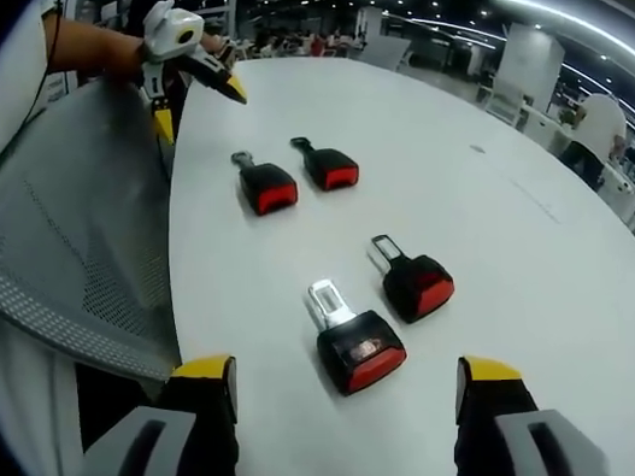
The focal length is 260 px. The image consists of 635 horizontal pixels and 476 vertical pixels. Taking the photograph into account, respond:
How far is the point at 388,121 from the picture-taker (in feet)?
1.705

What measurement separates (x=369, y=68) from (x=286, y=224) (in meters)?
1.224

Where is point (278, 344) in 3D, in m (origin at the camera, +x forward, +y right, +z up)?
(0.181, -0.030, -0.080)

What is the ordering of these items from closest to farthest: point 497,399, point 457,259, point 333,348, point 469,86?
point 497,399 → point 333,348 → point 457,259 → point 469,86

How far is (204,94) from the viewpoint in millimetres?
667

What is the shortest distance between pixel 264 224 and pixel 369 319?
0.517 ft

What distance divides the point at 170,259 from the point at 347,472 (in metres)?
0.242

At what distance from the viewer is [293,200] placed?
0.291 m

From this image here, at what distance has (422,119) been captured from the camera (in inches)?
22.36

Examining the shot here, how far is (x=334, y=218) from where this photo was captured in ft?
0.958

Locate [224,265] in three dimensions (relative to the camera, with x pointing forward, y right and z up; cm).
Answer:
(23.1, -8.8, -2.5)

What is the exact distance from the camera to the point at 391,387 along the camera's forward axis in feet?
0.524

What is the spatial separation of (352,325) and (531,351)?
0.207 m

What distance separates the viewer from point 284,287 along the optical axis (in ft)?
0.721

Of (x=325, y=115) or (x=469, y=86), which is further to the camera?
(x=469, y=86)

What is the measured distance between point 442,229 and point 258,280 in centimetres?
23.3

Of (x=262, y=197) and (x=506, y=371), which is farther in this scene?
(x=262, y=197)

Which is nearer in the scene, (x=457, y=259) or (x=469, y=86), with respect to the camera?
(x=457, y=259)

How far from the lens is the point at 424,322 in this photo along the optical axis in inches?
7.96

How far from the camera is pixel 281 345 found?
18.0 centimetres

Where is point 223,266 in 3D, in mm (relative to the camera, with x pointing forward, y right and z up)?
(230, -89, -26)

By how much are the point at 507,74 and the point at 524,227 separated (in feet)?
10.652

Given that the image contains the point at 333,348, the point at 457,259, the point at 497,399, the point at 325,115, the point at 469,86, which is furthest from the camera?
the point at 469,86
